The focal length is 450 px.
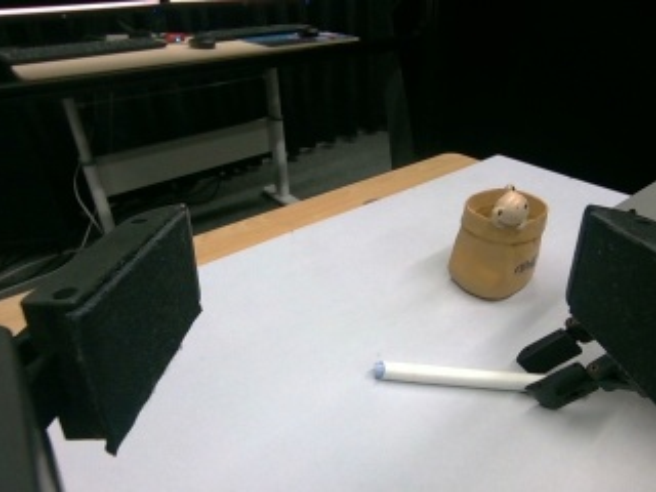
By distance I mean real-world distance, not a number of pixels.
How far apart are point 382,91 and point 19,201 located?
80.76 inches

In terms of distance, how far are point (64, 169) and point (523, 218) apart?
1842 mm

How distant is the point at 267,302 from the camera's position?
1.371ft

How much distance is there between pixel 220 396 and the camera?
0.32 m

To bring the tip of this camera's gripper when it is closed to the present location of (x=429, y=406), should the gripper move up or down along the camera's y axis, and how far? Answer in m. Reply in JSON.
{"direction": "down", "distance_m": 0.110}

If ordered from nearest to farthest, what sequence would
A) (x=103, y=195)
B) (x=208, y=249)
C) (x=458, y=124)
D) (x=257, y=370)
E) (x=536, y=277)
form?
(x=257, y=370)
(x=536, y=277)
(x=208, y=249)
(x=458, y=124)
(x=103, y=195)

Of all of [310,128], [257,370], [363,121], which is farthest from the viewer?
[363,121]

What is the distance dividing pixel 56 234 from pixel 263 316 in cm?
163.6

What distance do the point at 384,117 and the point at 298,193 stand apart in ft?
3.56

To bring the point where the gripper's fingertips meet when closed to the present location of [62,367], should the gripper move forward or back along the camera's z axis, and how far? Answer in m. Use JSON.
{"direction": "back", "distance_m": 0.042}

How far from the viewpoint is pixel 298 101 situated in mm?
2513

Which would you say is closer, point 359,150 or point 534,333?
point 534,333

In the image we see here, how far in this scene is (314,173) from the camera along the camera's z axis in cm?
242.6

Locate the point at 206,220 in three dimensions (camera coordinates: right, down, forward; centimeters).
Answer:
(-53.9, -11.4, 201.4)

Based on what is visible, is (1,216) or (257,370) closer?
(257,370)

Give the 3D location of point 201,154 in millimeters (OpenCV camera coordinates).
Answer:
(-521, -379, 1881)

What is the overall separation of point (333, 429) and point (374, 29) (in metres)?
2.71

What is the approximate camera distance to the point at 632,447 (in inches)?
10.43

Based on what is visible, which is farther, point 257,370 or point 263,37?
point 263,37

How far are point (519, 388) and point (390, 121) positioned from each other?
4.986 ft

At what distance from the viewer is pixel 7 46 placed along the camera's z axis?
1.44 m

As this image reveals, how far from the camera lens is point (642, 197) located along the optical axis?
247 millimetres

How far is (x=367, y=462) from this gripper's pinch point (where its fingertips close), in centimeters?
20.8

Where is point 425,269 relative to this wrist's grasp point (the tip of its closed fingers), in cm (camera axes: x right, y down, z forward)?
(8.4, 2.2, 34.0)

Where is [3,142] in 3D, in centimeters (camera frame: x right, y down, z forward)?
(-106.2, -34.0, 150.9)

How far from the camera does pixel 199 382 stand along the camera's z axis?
337mm

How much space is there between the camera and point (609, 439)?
0.27 meters
